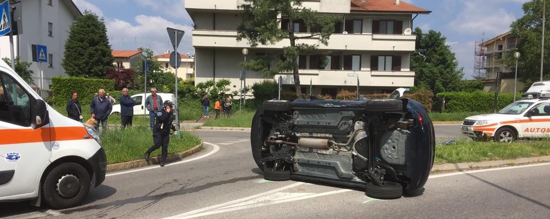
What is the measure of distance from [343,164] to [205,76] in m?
27.7

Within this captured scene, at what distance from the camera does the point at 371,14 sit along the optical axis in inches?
1278

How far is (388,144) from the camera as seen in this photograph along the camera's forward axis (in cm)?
529

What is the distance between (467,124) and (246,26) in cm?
2002

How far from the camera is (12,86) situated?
461 cm

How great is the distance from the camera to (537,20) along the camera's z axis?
1359 inches

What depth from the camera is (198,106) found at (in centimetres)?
2833

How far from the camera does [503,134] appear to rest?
1138cm

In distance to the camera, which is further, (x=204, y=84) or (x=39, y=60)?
(x=204, y=84)

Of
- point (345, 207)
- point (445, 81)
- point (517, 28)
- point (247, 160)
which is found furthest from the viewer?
point (445, 81)

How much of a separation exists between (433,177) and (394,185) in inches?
76.3

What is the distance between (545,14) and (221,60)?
31.4 metres

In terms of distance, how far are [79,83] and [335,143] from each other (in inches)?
1155

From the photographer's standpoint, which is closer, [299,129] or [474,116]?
[299,129]

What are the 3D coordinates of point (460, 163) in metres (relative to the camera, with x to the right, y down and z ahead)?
(4.06, 1.18, 7.70)

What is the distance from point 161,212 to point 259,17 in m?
19.8

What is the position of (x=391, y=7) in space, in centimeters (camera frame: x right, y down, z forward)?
(1116, -980, 3388)

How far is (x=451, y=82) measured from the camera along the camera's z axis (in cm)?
4303

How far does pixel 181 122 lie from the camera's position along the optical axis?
75.0 ft

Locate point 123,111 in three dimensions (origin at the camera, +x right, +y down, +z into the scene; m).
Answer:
(-5.50, 0.08, 12.81)

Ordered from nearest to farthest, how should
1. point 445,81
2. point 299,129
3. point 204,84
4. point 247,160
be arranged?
point 299,129, point 247,160, point 204,84, point 445,81

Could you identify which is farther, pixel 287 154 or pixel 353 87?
pixel 353 87

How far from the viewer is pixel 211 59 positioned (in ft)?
105
